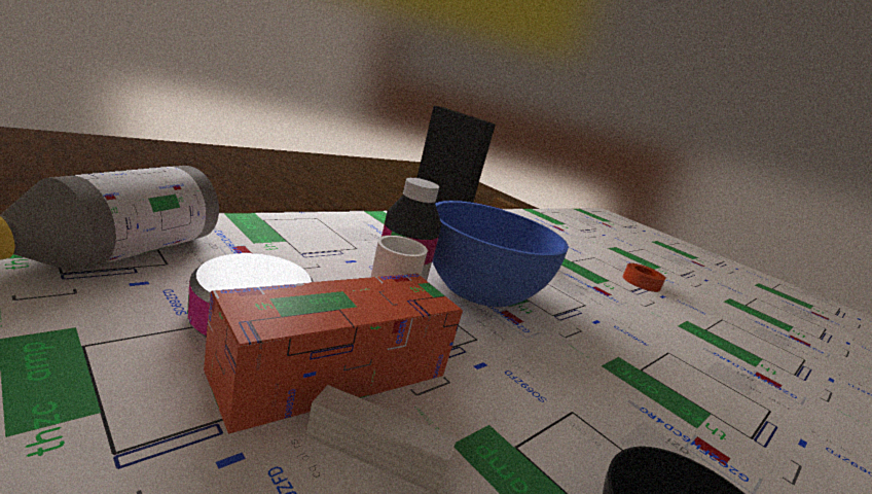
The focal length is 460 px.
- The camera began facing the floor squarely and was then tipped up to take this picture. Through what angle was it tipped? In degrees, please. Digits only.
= 70
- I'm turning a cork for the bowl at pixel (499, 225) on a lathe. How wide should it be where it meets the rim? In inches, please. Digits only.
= 5.4
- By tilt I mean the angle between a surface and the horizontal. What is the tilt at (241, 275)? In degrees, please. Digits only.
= 0
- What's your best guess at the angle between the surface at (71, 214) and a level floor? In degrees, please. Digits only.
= 60
